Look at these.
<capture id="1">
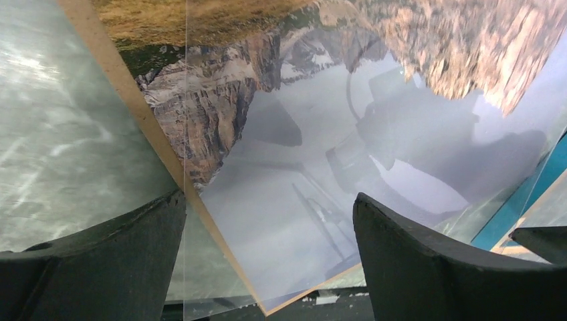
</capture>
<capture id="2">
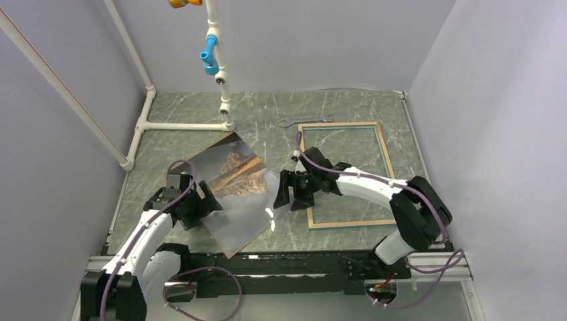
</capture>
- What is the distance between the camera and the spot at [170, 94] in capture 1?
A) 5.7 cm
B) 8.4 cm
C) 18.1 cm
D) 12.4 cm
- D)
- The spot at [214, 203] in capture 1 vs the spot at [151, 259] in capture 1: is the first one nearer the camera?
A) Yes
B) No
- B)
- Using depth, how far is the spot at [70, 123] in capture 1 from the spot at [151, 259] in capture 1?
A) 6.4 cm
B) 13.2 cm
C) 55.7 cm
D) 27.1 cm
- A)
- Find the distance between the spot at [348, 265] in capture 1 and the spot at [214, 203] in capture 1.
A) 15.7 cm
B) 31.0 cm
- A)
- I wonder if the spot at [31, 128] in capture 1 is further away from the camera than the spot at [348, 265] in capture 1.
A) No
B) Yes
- A)
